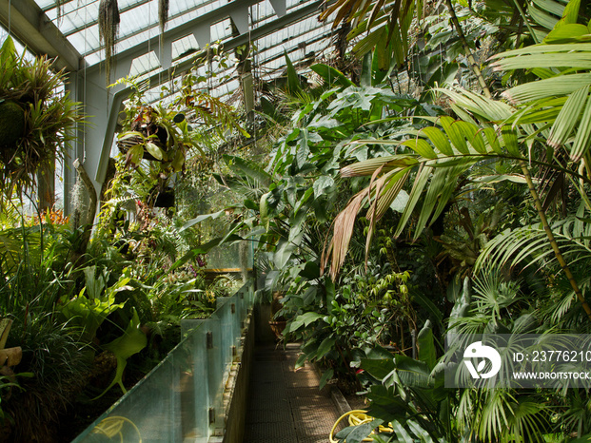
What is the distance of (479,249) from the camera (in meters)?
2.60

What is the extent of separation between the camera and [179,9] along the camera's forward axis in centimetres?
553

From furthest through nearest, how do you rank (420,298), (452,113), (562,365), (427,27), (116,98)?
(116,98), (427,27), (452,113), (420,298), (562,365)

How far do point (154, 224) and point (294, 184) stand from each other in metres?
1.93

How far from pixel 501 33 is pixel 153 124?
2193mm

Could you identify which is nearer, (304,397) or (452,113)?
(452,113)

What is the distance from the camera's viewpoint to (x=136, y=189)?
3.51 meters

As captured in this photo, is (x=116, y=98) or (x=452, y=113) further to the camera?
(x=116, y=98)

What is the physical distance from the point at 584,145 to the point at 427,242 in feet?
7.01

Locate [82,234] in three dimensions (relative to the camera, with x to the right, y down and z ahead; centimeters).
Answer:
(-135, 8, 277)

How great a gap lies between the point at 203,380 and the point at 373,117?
74.7 inches

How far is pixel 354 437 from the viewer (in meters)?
2.07

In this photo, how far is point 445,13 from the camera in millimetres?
3490

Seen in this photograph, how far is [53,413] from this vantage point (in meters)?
1.87

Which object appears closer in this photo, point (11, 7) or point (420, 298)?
point (420, 298)

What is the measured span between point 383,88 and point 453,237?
1071 millimetres

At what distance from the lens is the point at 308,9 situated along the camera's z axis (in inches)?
248

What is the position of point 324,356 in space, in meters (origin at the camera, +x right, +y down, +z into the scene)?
(0.25, 1.16, 3.77)

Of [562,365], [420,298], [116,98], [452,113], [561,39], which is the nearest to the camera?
[561,39]

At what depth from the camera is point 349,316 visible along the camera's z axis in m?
3.29

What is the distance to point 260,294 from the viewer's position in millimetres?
5534

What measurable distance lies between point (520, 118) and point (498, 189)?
2235 millimetres

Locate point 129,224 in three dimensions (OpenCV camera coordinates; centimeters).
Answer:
(-142, 3, 374)
